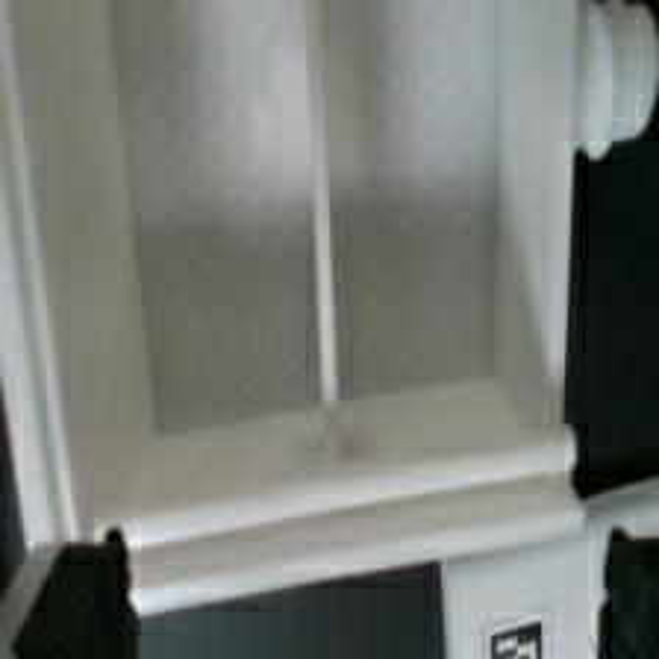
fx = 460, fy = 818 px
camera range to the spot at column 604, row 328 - 6.8 inches
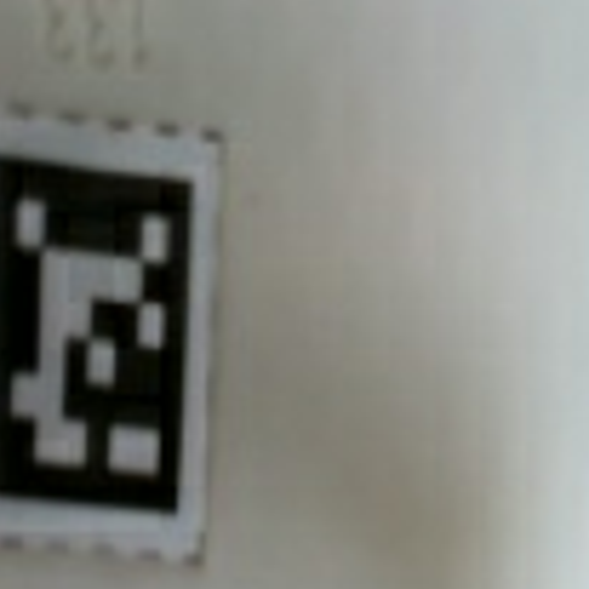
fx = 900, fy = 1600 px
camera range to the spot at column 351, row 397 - 3.8 inches
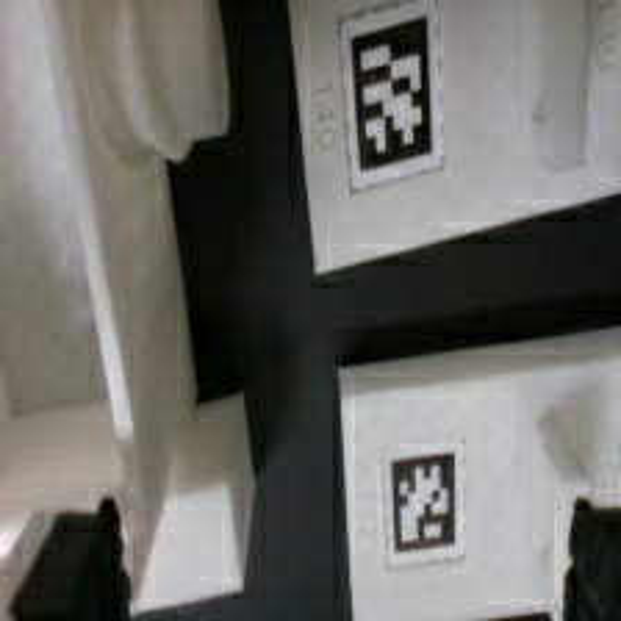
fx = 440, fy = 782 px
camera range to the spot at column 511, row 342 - 5.6 inches
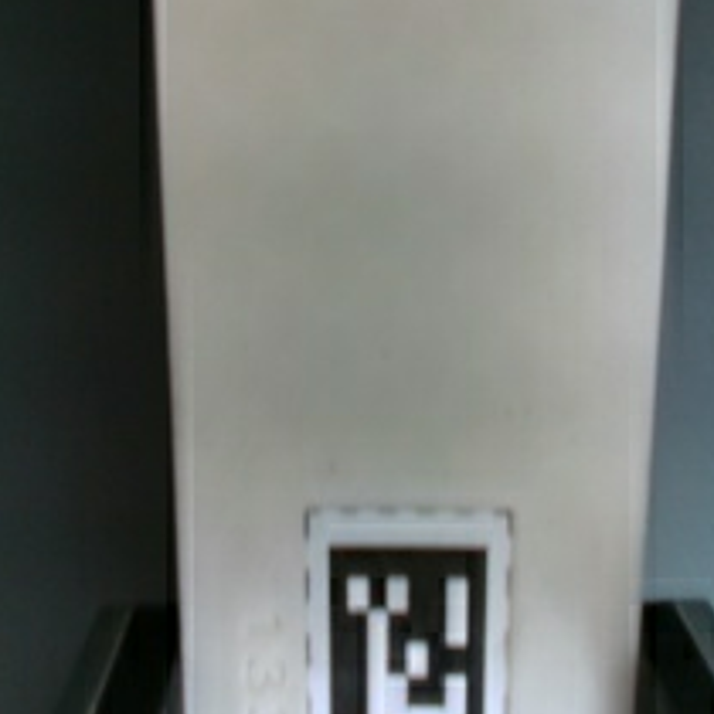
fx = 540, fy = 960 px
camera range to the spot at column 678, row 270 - 4.8 inches
